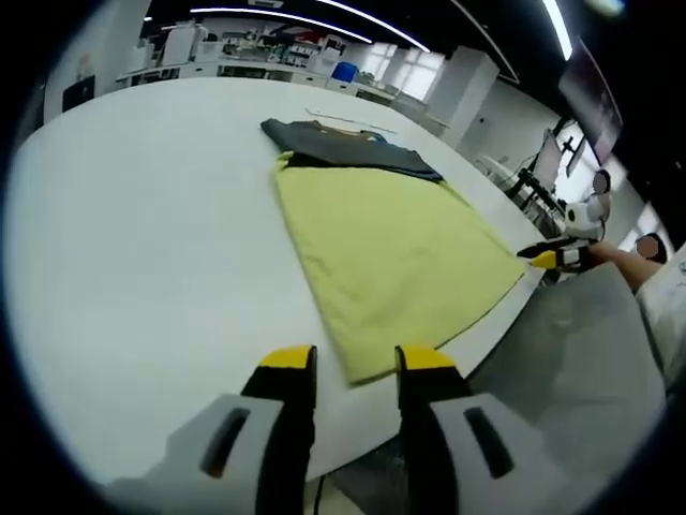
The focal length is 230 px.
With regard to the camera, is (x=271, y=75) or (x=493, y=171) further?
(x=271, y=75)

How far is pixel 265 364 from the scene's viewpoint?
3.38 inches

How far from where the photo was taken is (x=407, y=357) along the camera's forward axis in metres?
0.10

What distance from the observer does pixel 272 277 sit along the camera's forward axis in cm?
15.1

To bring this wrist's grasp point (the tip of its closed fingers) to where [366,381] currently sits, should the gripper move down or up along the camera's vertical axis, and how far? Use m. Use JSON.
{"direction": "down", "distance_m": 0.029}

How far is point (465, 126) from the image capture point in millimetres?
3666

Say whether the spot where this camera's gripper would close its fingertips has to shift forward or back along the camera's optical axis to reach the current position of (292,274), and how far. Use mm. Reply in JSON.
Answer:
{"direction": "forward", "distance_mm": 35}

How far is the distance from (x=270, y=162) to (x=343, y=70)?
2696 mm

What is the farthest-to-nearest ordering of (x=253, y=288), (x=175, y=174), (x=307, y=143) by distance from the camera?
1. (x=307, y=143)
2. (x=175, y=174)
3. (x=253, y=288)

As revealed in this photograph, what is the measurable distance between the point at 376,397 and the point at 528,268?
40.6 cm

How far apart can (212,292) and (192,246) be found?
0.04 meters

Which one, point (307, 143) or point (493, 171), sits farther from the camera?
point (493, 171)

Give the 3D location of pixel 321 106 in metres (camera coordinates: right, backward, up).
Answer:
(-0.098, -0.575, 0.437)

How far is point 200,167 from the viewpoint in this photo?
0.20 meters

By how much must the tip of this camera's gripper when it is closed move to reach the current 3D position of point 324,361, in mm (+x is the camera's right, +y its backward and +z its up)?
(-15, 0, -15)

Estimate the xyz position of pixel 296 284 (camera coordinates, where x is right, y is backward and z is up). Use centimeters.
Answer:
(-4.0, -15.5, -2.3)

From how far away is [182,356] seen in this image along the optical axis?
9.0 cm

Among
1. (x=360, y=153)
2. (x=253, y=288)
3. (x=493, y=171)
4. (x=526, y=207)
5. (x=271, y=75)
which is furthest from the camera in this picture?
(x=271, y=75)

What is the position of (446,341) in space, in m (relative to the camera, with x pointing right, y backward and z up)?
(0.077, -0.167, -0.074)

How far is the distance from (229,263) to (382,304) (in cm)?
11.7

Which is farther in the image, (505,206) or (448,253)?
(505,206)

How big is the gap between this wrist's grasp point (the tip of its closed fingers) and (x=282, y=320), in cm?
4.4

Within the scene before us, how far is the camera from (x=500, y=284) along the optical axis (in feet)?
0.85

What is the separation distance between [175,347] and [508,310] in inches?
12.86

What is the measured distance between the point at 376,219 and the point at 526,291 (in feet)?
0.90

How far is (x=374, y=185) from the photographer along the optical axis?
30.1 centimetres

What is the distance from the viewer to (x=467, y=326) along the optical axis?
0.19m
